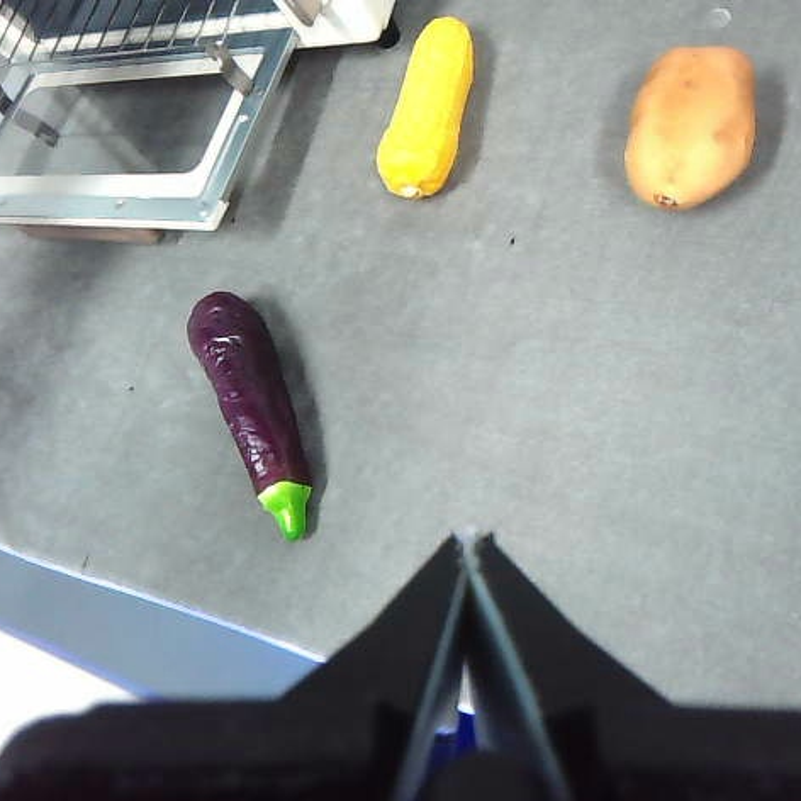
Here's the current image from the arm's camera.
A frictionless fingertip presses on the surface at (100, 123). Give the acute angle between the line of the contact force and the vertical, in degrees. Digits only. 1
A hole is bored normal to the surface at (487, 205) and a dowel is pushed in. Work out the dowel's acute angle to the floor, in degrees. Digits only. 90
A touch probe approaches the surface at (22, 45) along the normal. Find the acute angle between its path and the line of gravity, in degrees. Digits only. 84
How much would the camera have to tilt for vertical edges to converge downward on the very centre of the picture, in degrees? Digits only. 33
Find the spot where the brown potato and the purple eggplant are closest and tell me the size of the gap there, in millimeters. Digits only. 226
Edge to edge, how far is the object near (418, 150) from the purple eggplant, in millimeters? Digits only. 112
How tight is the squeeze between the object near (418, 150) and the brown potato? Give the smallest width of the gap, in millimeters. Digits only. 115
